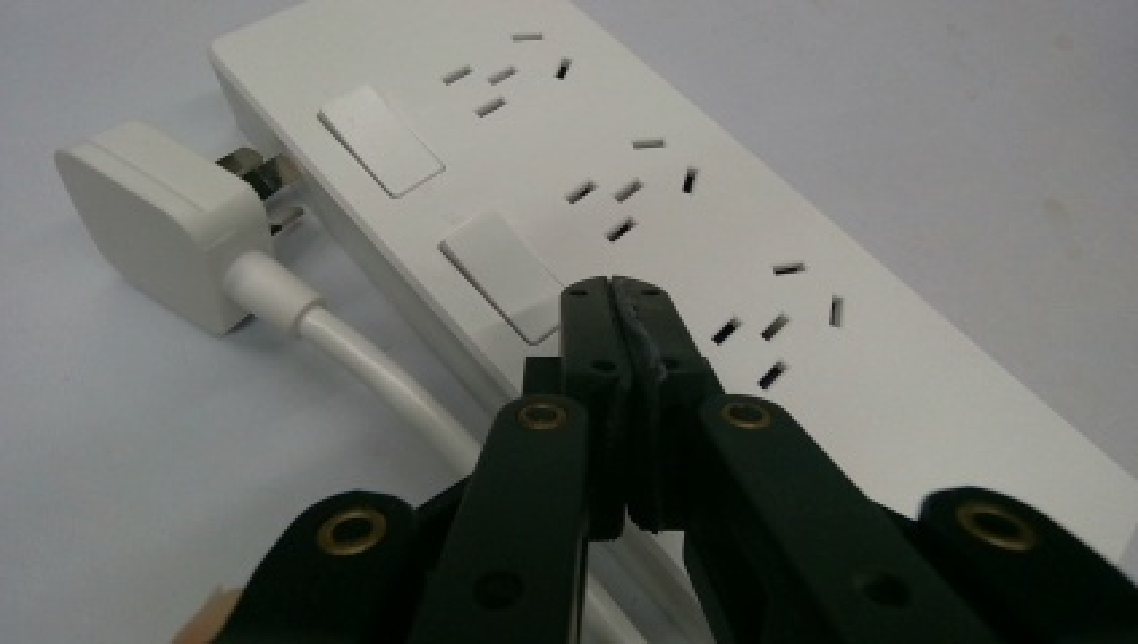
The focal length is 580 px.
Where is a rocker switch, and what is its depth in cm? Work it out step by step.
Location: (503, 272)
Opposite edges: (487, 297), (533, 252)
Size in the image = √((533 − 487)² + (297 − 252)²) = 64 px
Real size ≈ 1.4 cm
Depth = focal length × real size / size in the image = 580 × 1.4 / 64 = 12.7 cm
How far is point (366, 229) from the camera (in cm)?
11.9
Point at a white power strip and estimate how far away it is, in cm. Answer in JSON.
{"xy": [806, 229], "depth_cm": 13.2}
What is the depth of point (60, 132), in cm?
14.6
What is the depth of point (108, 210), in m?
0.110
